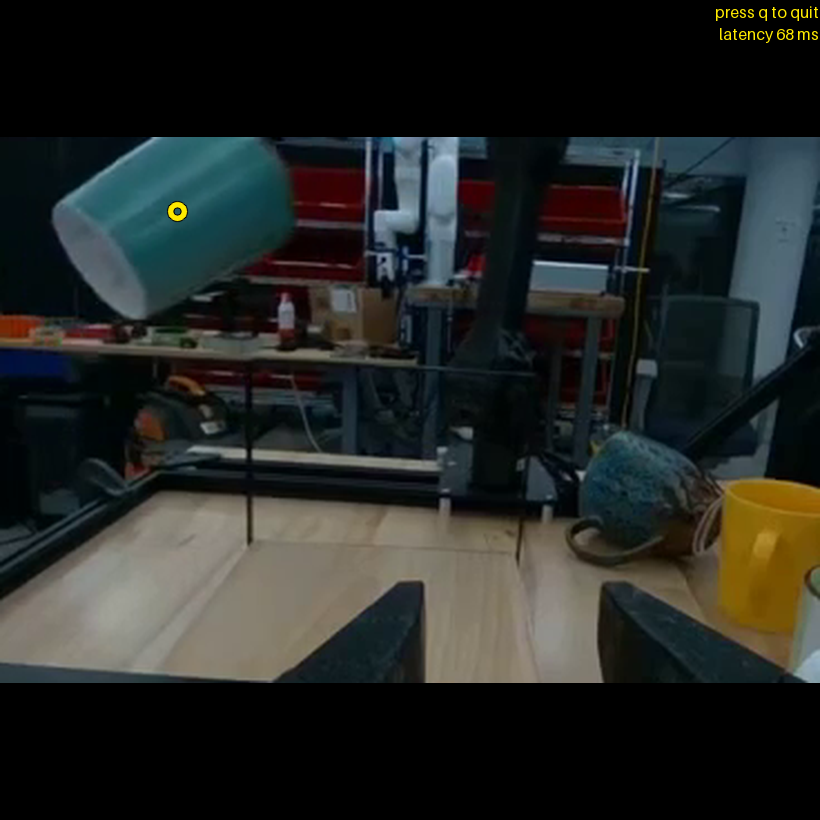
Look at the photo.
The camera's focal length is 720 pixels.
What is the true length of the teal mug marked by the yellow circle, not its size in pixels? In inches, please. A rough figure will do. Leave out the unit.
6

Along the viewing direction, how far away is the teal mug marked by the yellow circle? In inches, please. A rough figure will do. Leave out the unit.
17

